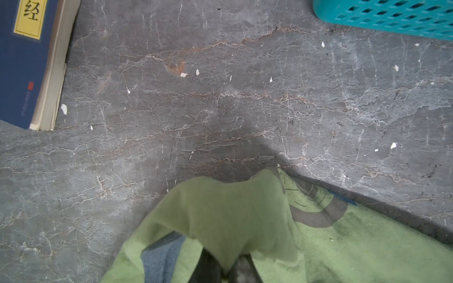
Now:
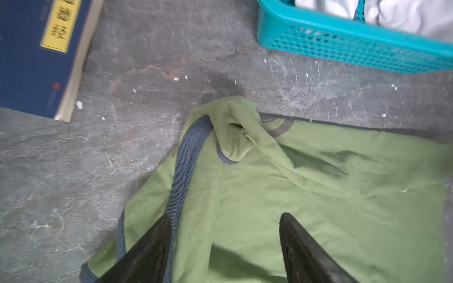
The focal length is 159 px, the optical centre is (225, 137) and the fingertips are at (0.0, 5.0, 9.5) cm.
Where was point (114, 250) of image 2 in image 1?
out of view
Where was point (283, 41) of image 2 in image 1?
[362, 9]
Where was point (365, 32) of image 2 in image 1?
out of view
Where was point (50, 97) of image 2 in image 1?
[24, 101]
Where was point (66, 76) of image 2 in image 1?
[41, 73]
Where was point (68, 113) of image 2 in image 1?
[51, 119]
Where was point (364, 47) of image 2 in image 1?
out of view
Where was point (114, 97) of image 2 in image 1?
[104, 99]
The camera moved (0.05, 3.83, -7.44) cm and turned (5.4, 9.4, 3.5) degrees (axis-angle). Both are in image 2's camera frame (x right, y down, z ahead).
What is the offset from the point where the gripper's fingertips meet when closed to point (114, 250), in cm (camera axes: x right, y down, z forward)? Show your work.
Match in image 1: out of view, so can't triangulate
Depth by eye ≈ 20.0 cm
Right of the camera ≈ -14.1 cm
Down from the camera ≈ 13.4 cm
Offset = (right, down, depth) − fingertips = (-14.1, 13.4, 20.0) − (0.0, 5.0, 9.5) = (-14.1, 8.4, 10.5) cm
If I closed now, would that point be between the fingertips? no
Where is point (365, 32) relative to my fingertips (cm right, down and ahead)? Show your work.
Match in image 1: out of view, so can't triangulate
Depth by eye ≈ 15.1 cm
Right of the camera ≈ 13.4 cm
Down from the camera ≈ -9.3 cm
Offset = (right, down, depth) − fingertips = (13.4, -9.3, 15.1) − (0.0, 5.0, 9.5) = (13.4, -14.3, 5.6) cm
If I closed now, would that point be between the fingertips? no
